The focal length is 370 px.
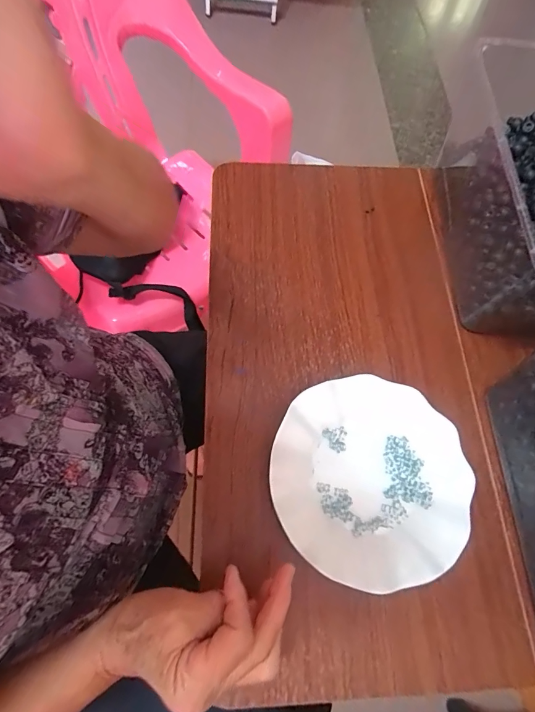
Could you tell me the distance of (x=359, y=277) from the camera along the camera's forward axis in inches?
17.57

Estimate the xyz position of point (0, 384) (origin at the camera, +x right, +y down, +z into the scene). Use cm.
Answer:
(-15.5, 1.7, 21.4)

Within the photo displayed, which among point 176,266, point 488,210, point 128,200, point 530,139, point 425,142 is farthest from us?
point 425,142

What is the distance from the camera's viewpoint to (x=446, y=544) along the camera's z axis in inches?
12.75

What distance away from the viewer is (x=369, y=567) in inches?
12.50

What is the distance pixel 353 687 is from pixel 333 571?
92mm

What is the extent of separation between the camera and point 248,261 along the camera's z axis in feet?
1.454

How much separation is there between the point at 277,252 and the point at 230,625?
1.219ft

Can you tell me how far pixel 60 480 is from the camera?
0.854ft

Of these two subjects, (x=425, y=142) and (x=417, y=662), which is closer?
(x=417, y=662)

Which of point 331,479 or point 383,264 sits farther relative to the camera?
point 383,264

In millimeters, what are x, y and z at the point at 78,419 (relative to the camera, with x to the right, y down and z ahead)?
(-141, 47, 275)

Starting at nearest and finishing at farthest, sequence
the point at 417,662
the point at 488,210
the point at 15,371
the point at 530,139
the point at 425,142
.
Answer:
the point at 15,371 → the point at 417,662 → the point at 488,210 → the point at 530,139 → the point at 425,142

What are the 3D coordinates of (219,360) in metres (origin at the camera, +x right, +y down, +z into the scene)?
(-0.053, 0.004, 0.401)

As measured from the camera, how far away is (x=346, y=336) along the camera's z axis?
1.377ft

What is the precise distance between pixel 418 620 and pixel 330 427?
18.1 centimetres

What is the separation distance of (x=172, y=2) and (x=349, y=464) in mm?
783

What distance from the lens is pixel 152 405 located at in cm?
40.6

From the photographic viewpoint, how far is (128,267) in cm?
62.5

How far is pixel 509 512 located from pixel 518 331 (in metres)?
0.199

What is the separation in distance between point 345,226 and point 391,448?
276 mm

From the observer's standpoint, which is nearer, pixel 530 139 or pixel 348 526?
pixel 348 526

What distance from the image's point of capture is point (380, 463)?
1.190ft
